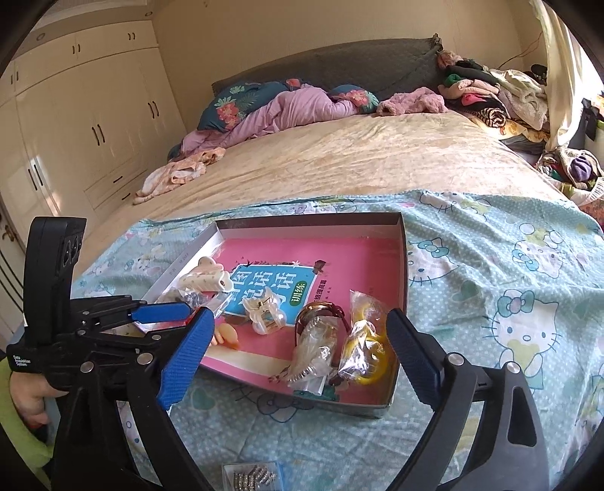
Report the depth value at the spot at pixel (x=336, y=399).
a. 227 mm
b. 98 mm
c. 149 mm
c.

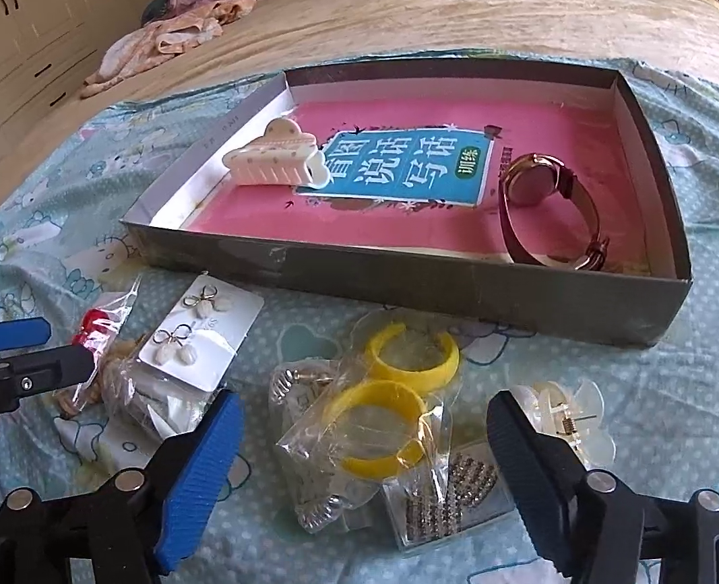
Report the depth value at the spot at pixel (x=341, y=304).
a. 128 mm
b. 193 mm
b.

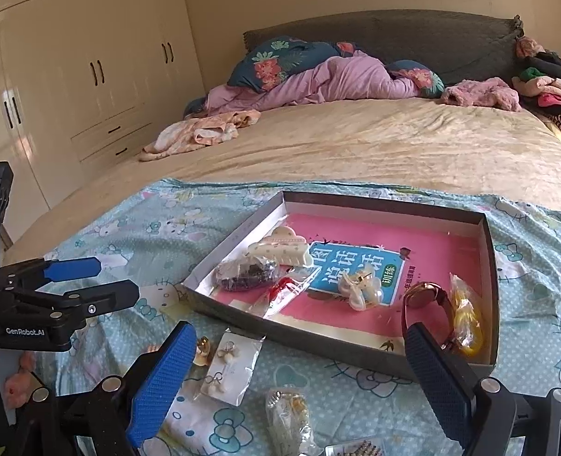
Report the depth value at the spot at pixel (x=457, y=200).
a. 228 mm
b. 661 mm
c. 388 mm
c.

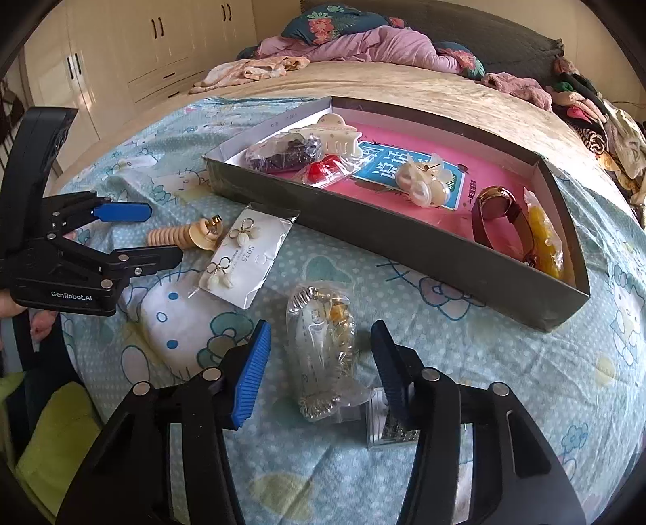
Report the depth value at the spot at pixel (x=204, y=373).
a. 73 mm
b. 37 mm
a.

